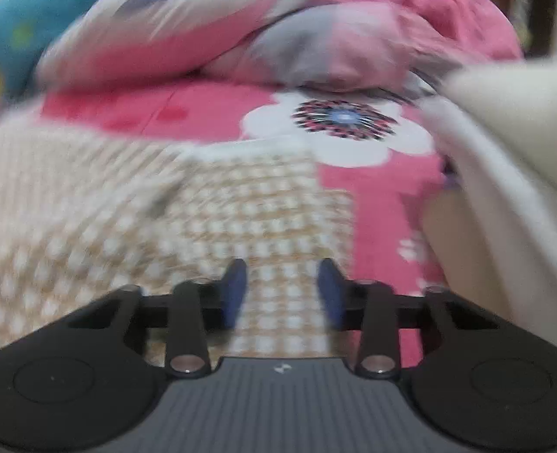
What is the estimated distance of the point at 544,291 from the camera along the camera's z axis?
76 millimetres

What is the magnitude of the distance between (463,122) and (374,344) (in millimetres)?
134

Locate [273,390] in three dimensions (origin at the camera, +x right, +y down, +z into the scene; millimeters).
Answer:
(-1, 29, 53)

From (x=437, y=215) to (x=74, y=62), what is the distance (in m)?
0.516

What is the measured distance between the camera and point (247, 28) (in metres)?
0.395

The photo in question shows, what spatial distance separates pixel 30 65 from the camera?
41.2cm

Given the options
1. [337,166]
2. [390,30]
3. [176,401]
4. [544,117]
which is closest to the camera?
[176,401]

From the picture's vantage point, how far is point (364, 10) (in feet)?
1.151

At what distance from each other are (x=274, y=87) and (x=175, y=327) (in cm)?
42.2

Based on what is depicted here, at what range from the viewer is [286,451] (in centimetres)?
3.9

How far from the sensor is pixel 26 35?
0.365 meters

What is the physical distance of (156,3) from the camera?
0.341 m

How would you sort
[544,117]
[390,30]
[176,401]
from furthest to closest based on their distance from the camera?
[390,30]
[544,117]
[176,401]

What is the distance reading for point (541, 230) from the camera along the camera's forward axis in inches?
3.18

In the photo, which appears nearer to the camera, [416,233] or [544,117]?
[544,117]

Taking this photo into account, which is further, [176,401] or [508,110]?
[508,110]

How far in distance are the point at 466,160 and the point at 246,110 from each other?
0.944 ft

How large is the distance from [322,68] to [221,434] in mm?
416

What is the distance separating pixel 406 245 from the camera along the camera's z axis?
18.9 centimetres

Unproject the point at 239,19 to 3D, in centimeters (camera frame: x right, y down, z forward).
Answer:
(-5.6, -28.3, 38.2)

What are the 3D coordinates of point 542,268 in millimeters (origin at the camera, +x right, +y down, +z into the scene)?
(84, 16, 78)
